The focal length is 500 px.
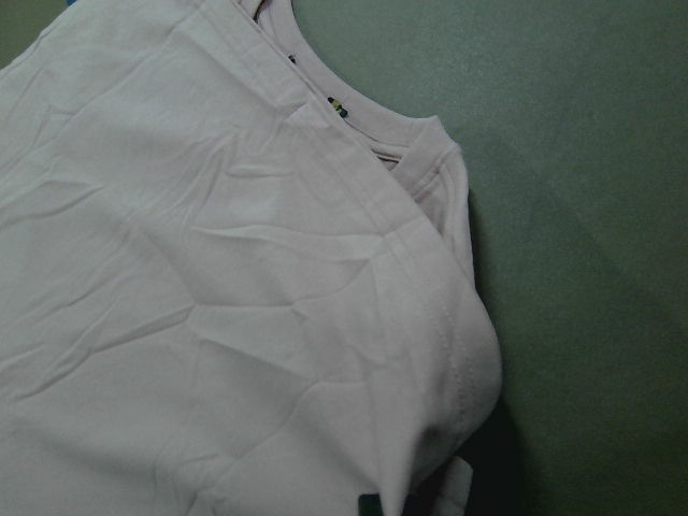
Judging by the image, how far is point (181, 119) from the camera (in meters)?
0.31

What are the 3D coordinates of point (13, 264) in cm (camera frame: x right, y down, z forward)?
(-22.2, 0.6, 33.2)

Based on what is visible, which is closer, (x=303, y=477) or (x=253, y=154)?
(x=303, y=477)

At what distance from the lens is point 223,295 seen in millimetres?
252

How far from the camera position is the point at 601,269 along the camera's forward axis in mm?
203

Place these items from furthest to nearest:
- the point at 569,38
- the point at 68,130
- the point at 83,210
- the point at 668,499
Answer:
the point at 68,130 > the point at 83,210 > the point at 569,38 > the point at 668,499

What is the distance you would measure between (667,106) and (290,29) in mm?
206

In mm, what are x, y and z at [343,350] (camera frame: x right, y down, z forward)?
(-1, 39, 205)

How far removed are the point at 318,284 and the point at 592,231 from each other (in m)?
0.12

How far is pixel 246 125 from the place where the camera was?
283 millimetres

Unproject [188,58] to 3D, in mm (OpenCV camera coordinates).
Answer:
(-101, -128, 320)

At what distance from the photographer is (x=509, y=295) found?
0.21 metres

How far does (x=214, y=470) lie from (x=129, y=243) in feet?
0.47

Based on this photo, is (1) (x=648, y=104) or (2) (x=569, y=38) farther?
(2) (x=569, y=38)

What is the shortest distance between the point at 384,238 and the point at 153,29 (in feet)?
0.82

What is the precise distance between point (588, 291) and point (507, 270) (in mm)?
33

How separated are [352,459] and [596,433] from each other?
0.304 feet

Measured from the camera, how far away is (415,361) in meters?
0.18

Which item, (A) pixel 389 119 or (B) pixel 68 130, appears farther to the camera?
(B) pixel 68 130

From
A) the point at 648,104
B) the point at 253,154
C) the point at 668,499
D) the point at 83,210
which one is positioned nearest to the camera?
the point at 668,499

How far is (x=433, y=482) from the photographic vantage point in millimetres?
163

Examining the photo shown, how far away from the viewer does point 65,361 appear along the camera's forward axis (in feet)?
0.94

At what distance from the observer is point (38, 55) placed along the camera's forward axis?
39.7cm
